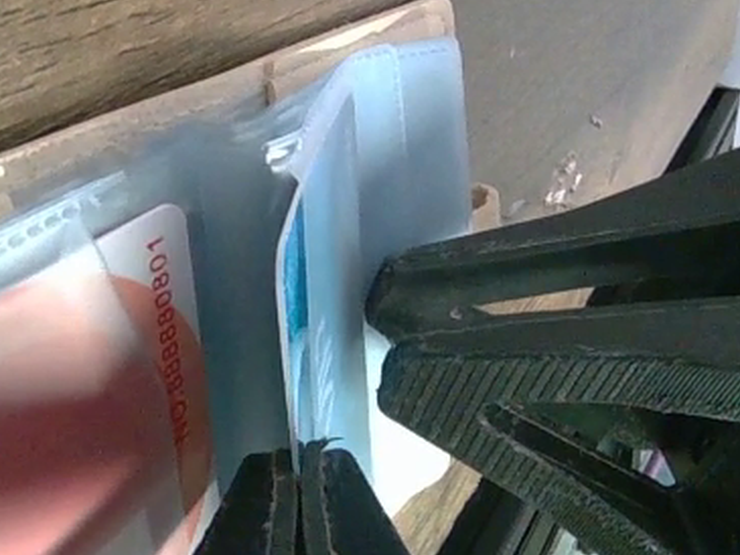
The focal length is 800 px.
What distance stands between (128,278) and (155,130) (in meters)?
0.018

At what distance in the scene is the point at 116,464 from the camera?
3.48 inches

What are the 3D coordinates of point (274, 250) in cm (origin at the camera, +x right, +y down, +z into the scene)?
(-1.3, -0.4, 10.7)

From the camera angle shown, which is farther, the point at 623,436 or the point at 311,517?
the point at 623,436

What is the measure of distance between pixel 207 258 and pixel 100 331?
0.019 meters

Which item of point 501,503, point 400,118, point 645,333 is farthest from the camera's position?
point 501,503

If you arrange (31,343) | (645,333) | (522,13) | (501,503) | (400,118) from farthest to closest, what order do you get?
(501,503)
(522,13)
(400,118)
(645,333)
(31,343)

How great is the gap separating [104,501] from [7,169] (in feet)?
0.128

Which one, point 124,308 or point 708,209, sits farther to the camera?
point 708,209

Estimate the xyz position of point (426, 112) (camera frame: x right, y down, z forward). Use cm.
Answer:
(1.0, -3.0, 14.3)

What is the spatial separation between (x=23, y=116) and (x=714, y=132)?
1.821 ft

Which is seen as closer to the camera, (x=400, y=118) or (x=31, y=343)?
(x=31, y=343)

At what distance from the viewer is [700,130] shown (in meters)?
0.529

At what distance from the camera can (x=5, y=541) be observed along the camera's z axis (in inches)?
3.08

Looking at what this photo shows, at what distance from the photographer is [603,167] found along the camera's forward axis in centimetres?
29.6

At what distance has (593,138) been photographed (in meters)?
0.276

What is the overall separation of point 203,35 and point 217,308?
3.4 centimetres

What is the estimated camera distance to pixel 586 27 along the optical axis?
242mm

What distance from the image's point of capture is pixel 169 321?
0.295 feet

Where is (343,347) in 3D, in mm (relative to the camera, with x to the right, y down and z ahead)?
(-4, 11, 127)

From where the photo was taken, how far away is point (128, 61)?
3.39 inches

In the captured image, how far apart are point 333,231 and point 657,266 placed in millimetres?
59

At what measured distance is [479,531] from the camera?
262 mm
